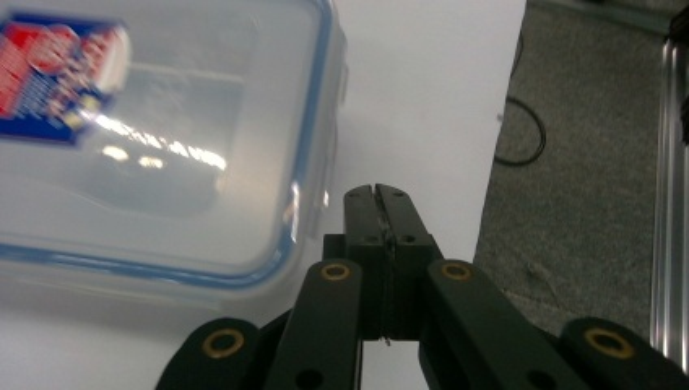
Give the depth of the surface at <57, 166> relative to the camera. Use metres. 0.186m.
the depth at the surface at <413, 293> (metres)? 0.079m.
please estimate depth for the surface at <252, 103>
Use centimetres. 20.4cm.
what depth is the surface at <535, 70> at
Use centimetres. 106.0cm.
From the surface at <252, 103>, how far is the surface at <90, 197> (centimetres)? 9.9cm.
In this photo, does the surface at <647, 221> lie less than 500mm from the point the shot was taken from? Nope.
